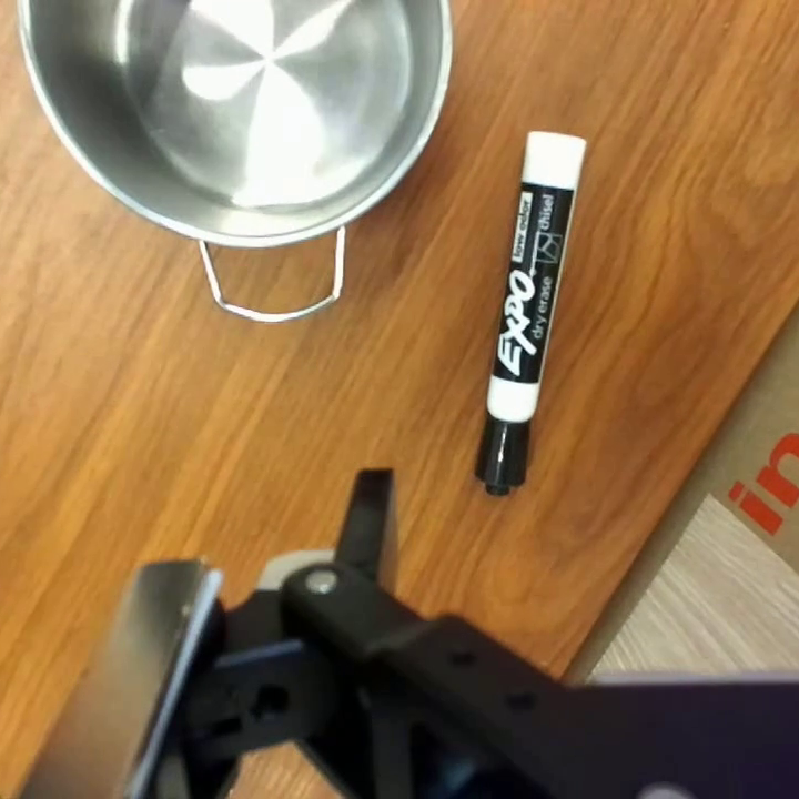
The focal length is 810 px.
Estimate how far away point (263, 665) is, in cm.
10.4
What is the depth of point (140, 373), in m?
0.266
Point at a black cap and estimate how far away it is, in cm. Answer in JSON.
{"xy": [501, 469], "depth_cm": 27.8}
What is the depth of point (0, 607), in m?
0.284
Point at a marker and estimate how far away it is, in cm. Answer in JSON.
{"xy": [554, 153], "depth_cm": 24.0}
